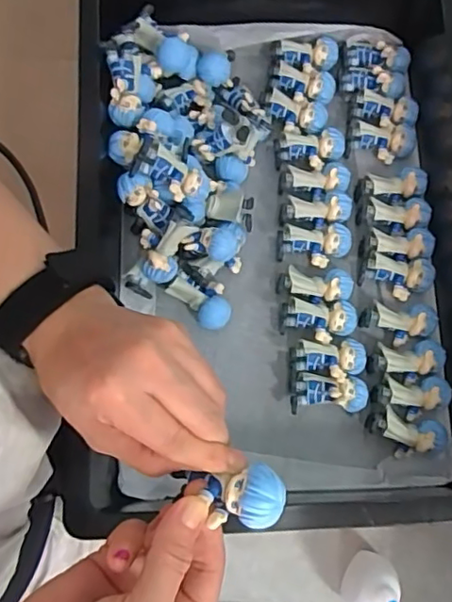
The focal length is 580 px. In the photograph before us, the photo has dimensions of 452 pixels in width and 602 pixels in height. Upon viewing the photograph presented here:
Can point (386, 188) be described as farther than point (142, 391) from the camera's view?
Yes

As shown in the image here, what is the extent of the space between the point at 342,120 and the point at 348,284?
16.9cm

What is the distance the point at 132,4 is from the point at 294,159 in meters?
0.192

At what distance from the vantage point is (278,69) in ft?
1.772

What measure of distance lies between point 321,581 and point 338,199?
313 mm

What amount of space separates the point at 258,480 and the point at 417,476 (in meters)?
0.237

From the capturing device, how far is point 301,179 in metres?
0.500

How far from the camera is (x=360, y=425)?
47.1 cm

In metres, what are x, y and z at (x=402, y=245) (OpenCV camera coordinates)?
(0.151, -0.046, 0.486)

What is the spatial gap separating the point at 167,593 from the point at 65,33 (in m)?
2.005

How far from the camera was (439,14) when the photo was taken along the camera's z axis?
513mm

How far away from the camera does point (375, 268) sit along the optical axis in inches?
19.09

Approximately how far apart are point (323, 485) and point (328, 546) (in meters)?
0.051

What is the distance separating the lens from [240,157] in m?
0.515

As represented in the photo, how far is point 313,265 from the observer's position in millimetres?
492

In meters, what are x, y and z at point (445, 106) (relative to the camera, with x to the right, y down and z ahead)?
(0.201, -0.175, 0.520)

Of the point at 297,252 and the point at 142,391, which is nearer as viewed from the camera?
the point at 142,391

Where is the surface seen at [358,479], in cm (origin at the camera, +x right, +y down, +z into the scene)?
(10.7, 14.3, 45.4)

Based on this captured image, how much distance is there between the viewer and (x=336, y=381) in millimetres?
452

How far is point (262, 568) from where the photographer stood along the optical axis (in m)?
0.449
